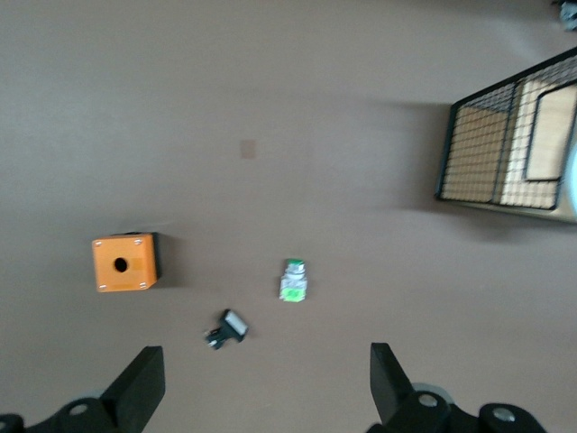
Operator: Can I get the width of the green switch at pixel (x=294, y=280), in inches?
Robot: around 1.6 inches
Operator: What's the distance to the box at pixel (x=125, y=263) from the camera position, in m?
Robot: around 0.503 meters
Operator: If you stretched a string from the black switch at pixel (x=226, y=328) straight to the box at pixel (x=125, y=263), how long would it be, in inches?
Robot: around 7.1 inches
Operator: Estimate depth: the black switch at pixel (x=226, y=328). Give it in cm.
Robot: around 54.6 centimeters
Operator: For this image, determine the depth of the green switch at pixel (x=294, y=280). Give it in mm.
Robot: around 549 millimeters
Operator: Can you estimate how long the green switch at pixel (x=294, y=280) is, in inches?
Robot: around 2.6 inches
